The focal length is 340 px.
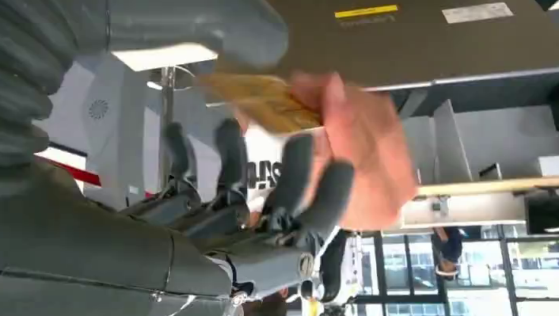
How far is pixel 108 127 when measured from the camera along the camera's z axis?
1.438 metres

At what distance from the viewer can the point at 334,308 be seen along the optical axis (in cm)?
190.6

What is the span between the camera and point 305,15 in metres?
0.427

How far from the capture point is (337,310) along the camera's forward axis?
6.250 feet

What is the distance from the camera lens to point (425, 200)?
2700 millimetres

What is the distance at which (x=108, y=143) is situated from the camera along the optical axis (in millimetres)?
1424

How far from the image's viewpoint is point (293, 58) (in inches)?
14.69

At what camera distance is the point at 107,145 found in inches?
56.08
